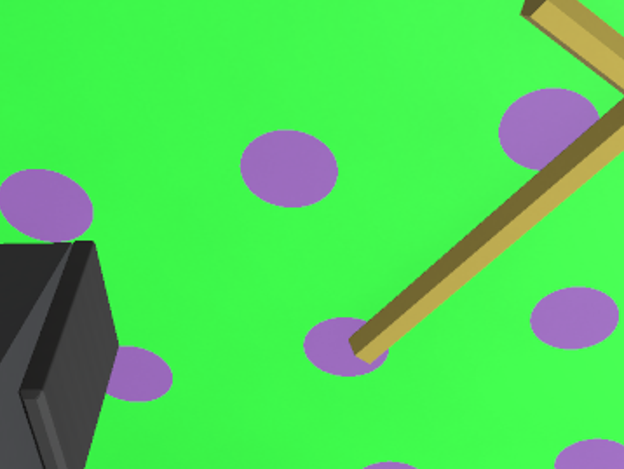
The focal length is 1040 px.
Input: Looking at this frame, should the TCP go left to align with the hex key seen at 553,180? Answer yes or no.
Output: No.
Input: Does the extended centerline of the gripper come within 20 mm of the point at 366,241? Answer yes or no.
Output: No.
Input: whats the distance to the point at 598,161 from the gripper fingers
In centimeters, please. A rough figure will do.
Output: The gap is 6 cm.
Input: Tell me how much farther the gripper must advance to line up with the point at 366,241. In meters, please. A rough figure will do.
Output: Roughly 0.06 m ahead of the tips.
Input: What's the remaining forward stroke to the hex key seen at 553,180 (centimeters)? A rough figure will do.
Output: It's 5 cm.
